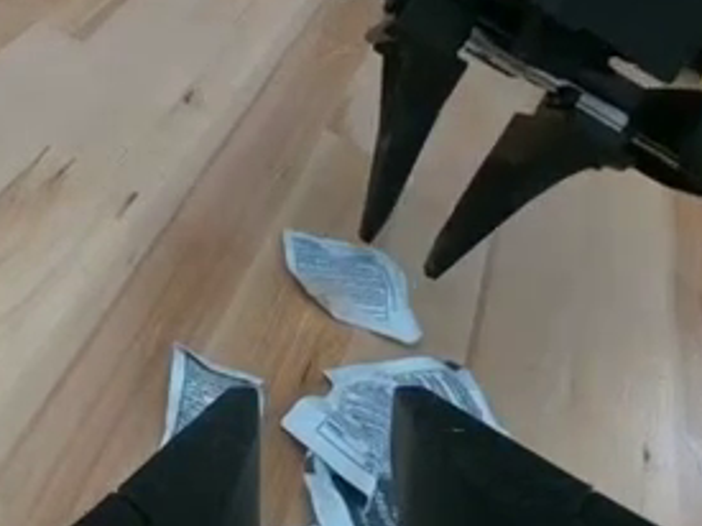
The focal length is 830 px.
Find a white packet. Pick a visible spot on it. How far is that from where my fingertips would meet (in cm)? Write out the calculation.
Where the fingertips would meet: pixel (332, 430), depth ≈ 11.0 cm
White packet: pixel (348, 277), depth ≈ 31.0 cm
Forward = object depth − fingertip depth = 31.0 − 11.0 = 20.0 cm
Right of the fingertips ≈ 2.5 cm
Down from the fingertips ≈ -2.2 cm
Straight-line distance = √(forward² + right² + down²) = √(20.0² + 2.5² + (-2.2)²) = 20.3 cm
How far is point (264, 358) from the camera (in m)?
0.271
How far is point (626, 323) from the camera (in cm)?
35.4
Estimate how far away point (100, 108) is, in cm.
32.8
